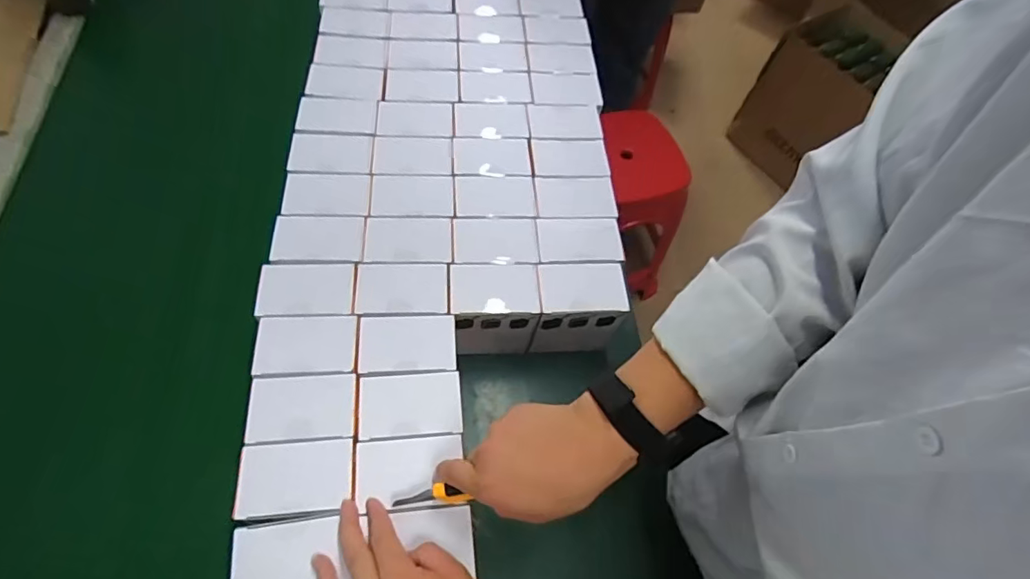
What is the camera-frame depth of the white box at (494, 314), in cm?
61.1
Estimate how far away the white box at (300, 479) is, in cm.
46.0
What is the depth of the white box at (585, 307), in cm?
62.0
